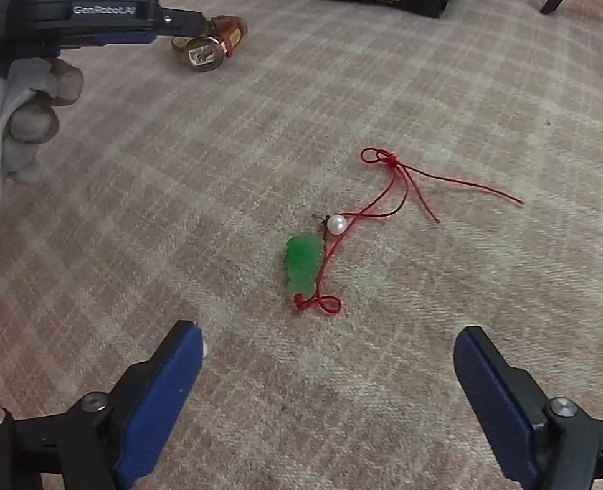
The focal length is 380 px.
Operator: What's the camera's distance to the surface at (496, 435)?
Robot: 74 millimeters
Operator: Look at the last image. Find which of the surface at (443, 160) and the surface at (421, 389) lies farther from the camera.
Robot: the surface at (443, 160)
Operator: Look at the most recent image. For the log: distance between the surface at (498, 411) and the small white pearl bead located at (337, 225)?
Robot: 107 millimeters
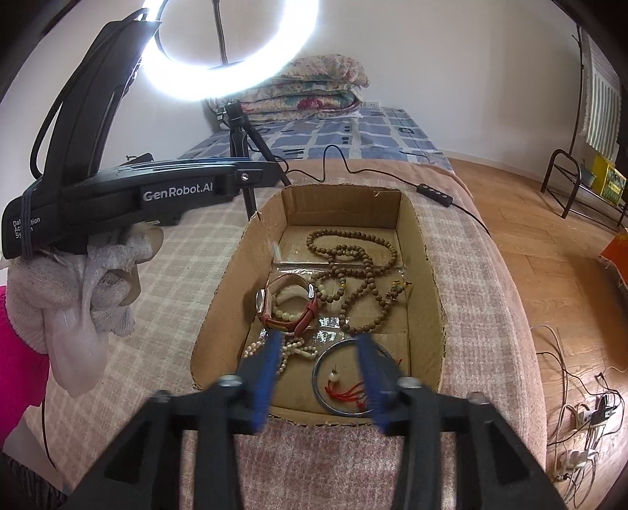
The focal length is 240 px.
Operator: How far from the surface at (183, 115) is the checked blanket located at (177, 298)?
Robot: 997 millimeters
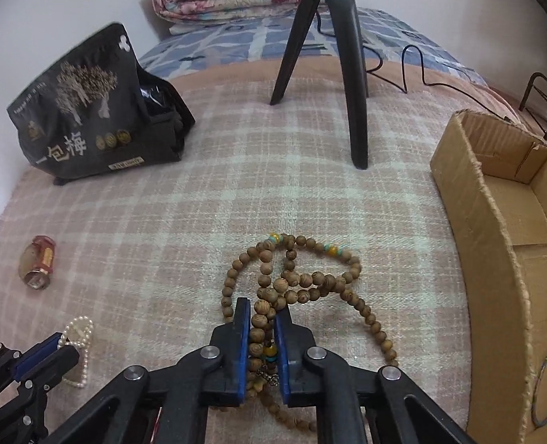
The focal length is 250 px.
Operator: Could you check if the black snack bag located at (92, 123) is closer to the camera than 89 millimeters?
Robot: no
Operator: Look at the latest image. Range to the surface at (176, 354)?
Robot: 126 millimeters
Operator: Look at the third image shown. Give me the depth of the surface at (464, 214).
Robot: 125 millimeters
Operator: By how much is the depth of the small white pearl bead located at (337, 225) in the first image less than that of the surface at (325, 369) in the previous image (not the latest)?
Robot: 30 millimeters
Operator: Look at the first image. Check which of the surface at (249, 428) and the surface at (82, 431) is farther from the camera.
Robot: the surface at (249, 428)
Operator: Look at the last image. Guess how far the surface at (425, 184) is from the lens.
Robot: 177 millimeters
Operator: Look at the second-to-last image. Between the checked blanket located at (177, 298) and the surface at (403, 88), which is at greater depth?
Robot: the surface at (403, 88)
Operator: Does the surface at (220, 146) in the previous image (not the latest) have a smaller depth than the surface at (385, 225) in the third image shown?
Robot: no
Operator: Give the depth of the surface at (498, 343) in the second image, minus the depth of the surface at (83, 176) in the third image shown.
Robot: -45 millimeters
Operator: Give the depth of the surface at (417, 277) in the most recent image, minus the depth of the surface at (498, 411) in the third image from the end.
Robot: 62 millimeters
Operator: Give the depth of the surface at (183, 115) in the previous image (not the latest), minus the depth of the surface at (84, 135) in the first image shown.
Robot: 542 millimeters
